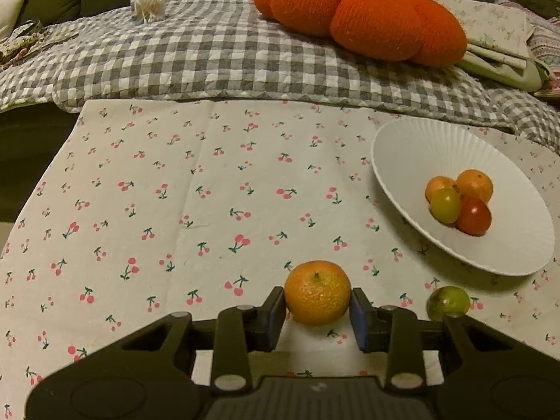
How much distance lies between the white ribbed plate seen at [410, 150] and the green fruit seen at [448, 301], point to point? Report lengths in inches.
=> 6.7 in
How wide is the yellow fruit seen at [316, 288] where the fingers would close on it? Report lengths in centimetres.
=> 3.2 cm
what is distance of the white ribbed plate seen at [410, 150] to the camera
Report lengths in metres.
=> 0.299 m
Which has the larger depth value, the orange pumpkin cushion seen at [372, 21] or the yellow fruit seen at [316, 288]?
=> the orange pumpkin cushion
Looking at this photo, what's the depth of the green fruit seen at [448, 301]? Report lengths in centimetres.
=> 19.4 cm
